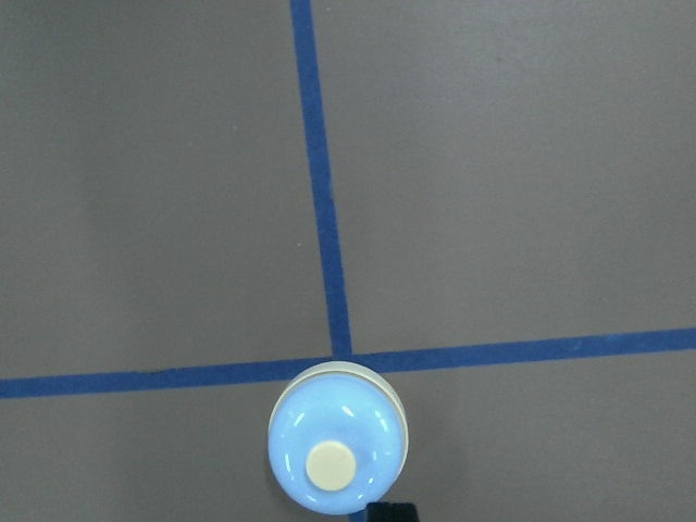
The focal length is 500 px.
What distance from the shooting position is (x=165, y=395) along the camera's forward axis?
24.6 centimetres

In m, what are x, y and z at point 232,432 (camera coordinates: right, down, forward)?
(-0.056, 0.084, 0.244)

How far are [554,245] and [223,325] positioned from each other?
0.528 feet

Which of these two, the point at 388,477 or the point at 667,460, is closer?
the point at 388,477

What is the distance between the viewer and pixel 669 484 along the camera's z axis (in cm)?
22.9

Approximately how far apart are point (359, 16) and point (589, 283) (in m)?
0.17

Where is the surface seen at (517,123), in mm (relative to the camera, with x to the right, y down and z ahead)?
(78, -63, 233)

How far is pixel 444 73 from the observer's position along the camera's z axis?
0.23 meters

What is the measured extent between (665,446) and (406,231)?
155mm

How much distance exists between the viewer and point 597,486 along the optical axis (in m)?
0.23

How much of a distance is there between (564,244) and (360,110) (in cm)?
11.4

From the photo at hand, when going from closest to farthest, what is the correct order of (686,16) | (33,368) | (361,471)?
(361,471), (686,16), (33,368)

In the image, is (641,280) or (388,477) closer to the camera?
(388,477)

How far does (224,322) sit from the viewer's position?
0.24 m

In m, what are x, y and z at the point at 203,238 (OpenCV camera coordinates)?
(-0.070, -0.010, 0.244)

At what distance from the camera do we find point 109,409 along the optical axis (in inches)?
9.78

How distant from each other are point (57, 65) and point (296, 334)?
17.8 centimetres

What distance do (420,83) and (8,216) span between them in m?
0.21

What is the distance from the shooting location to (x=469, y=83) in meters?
0.23

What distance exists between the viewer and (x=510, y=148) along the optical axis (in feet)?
0.77

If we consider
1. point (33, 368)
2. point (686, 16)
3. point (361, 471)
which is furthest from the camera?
point (33, 368)

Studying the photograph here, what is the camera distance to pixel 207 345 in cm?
24.5
